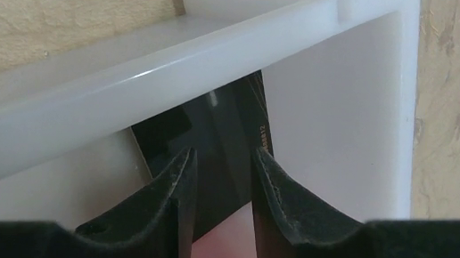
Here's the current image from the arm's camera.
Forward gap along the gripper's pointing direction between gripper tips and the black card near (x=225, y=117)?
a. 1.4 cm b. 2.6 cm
b
